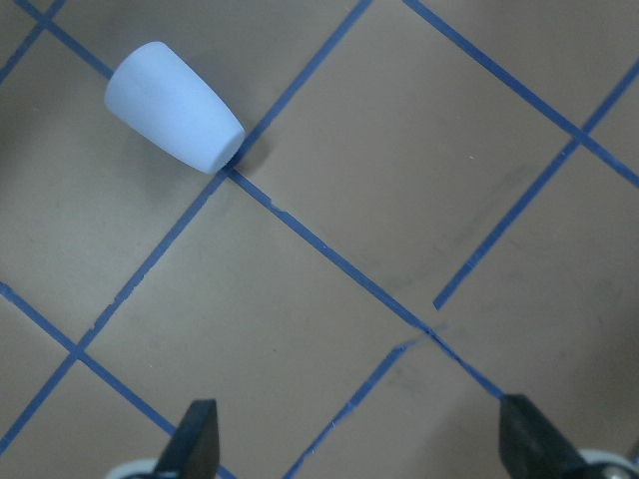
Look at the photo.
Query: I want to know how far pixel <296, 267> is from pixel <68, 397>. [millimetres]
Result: ~267 millimetres
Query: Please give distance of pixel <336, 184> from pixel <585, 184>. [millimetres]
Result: ~237 millimetres
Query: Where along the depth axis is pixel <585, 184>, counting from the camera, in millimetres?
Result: ~442 millimetres
